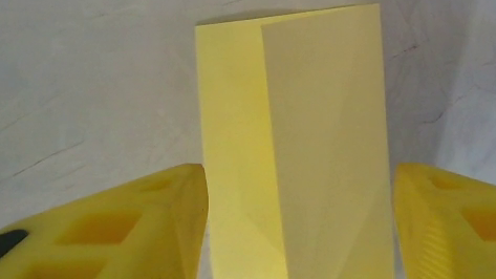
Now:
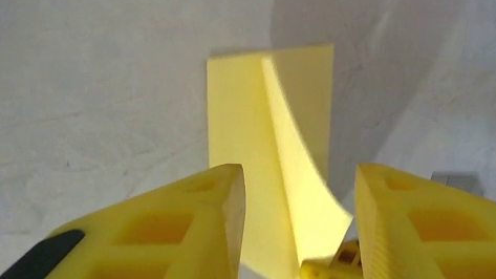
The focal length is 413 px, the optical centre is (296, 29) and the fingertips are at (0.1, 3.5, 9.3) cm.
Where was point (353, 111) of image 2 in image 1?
[411, 104]
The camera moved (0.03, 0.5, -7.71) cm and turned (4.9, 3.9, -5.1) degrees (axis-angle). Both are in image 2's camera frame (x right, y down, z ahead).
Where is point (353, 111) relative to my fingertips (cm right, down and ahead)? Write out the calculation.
In image 1: (411, 104)
Lens distortion: small
Without the rotation = (411, 104) rotated by (-4.9, -3.9, 5.1) degrees = (375, 148)
Shift in y = 148 - 111 = 37 px
Pixels from centre = 148 - 29 = 119 px
Depth = (focal length * move down - pixels from centre * move ahead) / shift = (413 * 0.5 - 119 * (-7.71)) / 37 = (206.5 - (-917.49)) / 37 = 1123.99 / 37 = 30.4 cm
Right of the camera = (x - centre x) * depth / focal length = (353 - 296) * 30.4 / 413 = 4.2 cm
Down from the camera = (y - centre y) * depth / focal length = (111 - 29) * 30.4 / 413 = 6.0 cm
From the fingertips = (right, down, depth) - fingertips = (4.2, 6.0, 30.4) - (0.1, 3.5, 9.3) = (4.1, 2.5, 21.1) cm
Between the fingers? no
